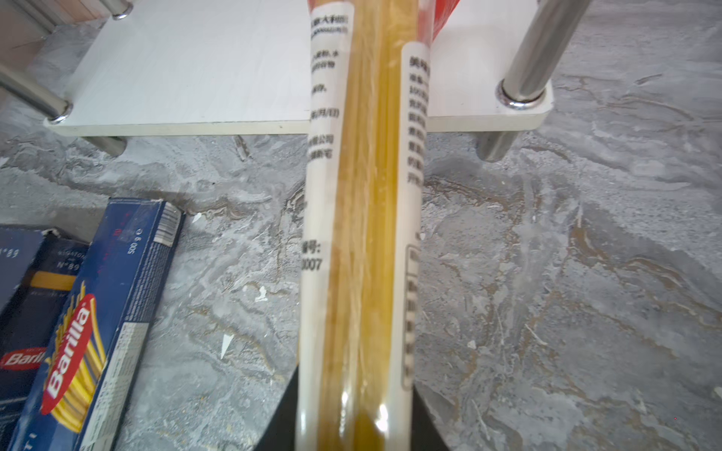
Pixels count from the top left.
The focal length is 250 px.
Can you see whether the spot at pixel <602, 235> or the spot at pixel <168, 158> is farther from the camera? The spot at pixel <168, 158>
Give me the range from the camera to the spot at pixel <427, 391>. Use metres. Around 0.185 meters
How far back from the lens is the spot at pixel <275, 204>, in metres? Around 0.264 meters
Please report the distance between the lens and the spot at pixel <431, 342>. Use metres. Around 0.195 meters
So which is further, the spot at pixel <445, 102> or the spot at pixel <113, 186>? The spot at pixel <113, 186>
